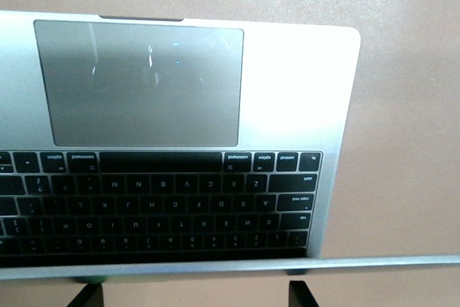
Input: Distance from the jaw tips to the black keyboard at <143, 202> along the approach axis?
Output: 0.089 metres
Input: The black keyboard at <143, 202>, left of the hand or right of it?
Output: left
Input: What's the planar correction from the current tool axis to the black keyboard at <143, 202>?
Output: left 0.049 metres; up 0.028 metres
